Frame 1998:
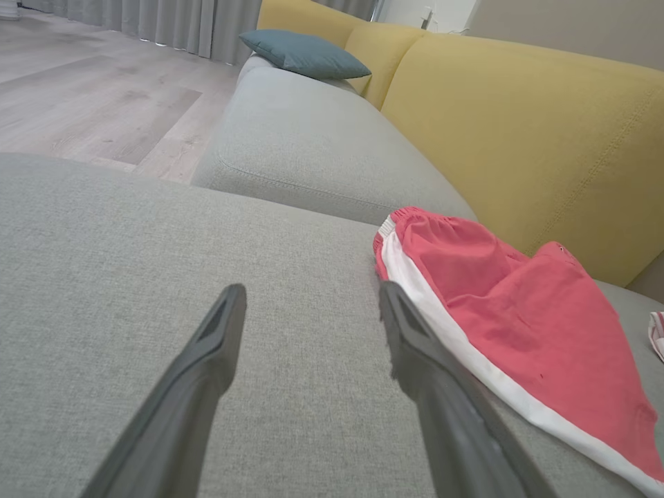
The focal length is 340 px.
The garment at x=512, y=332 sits 11.3 inches from the camera.
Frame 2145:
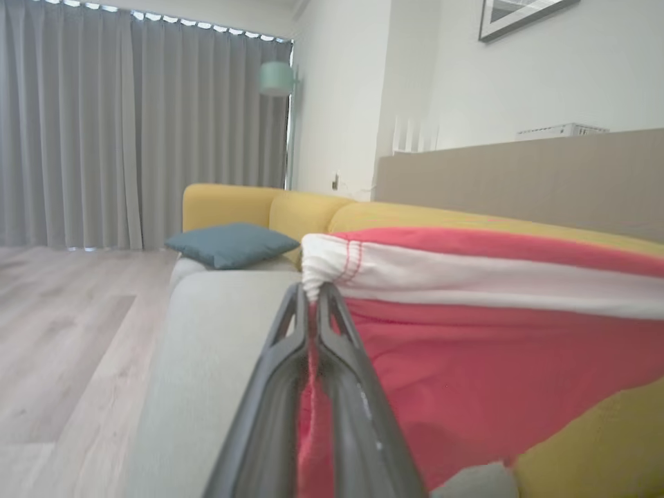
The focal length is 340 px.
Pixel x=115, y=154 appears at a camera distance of 116.4 inches.
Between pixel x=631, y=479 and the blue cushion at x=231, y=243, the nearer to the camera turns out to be pixel x=631, y=479.
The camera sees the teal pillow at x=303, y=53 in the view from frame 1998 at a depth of 58.8 inches.
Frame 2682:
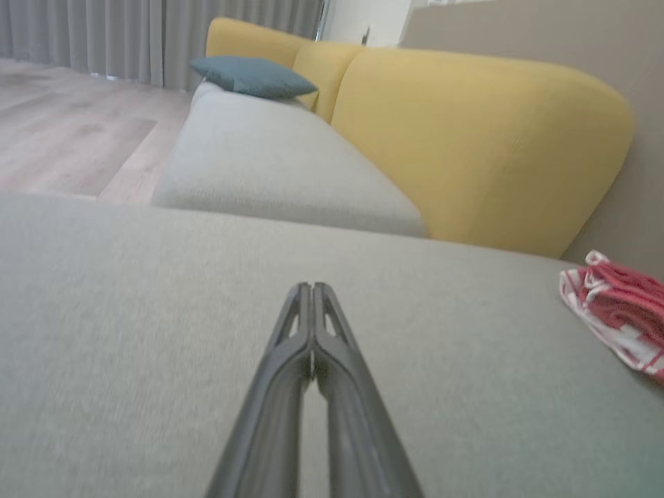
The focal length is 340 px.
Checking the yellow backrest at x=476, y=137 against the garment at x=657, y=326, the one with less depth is the garment.
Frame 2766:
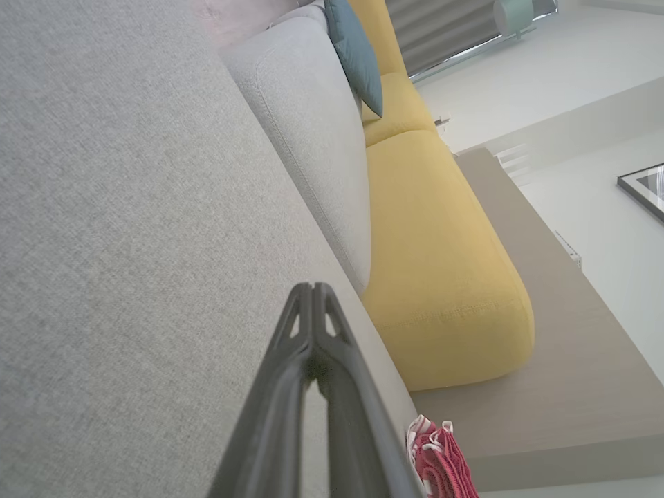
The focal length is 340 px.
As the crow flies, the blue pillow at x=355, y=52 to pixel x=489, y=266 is 47.4 inches.
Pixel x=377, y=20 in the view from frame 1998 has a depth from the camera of 120.0 inches.
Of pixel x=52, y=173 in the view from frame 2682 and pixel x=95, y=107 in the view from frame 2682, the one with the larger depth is pixel x=95, y=107 in the view from frame 2682.
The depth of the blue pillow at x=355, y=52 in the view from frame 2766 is 61.0 inches.
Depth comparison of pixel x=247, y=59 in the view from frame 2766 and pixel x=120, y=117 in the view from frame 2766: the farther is pixel x=247, y=59 in the view from frame 2766.
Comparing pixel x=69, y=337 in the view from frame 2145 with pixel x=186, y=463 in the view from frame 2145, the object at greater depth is pixel x=69, y=337 in the view from frame 2145.
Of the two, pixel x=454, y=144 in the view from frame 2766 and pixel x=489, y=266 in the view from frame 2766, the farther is pixel x=454, y=144 in the view from frame 2766.
